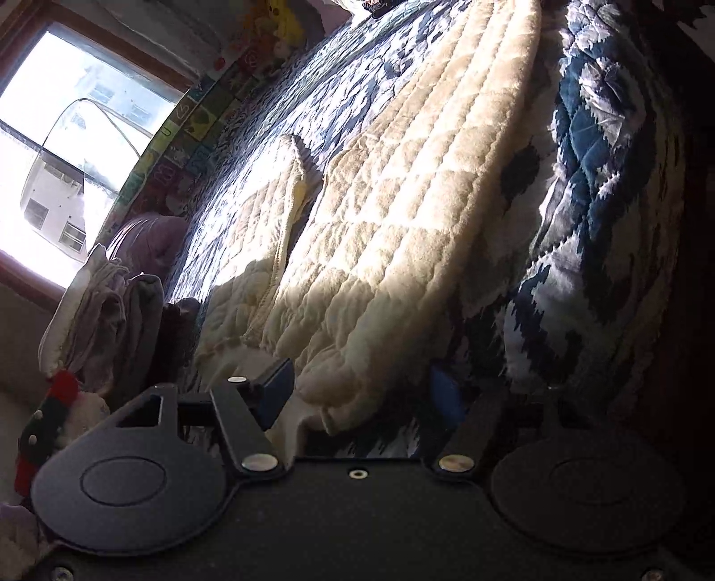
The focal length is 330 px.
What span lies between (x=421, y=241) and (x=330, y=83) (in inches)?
21.99

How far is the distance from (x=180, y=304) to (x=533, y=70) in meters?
0.58

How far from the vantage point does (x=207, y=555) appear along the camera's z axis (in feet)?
0.11

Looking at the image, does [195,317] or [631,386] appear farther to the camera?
[195,317]

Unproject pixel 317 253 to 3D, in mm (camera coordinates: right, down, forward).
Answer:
(-30, -25, 236)

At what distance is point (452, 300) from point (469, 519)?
0.394 feet

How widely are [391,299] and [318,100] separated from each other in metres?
0.54

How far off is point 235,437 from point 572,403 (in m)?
0.09

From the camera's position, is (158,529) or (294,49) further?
(294,49)

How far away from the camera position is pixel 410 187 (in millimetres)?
194

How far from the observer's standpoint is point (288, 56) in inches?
62.06

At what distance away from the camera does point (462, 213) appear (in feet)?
0.51

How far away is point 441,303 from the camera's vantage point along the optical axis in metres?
0.15

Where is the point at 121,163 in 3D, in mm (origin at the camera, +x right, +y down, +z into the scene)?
(-1264, -664, 1346)

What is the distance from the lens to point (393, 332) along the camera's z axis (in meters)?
0.15

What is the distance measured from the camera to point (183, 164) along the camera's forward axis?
1.54m

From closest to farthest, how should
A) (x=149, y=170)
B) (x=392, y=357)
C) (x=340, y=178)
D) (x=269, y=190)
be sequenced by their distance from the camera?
(x=392, y=357)
(x=340, y=178)
(x=269, y=190)
(x=149, y=170)

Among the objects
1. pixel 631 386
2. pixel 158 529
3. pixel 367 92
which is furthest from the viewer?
pixel 367 92

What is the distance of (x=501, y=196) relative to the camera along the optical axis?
0.533 ft

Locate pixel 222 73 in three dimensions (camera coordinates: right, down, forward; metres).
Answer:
(-0.770, -1.209, 1.470)

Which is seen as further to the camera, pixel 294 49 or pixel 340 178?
pixel 294 49

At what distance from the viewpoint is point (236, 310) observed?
283 millimetres

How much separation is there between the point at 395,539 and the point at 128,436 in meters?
0.06
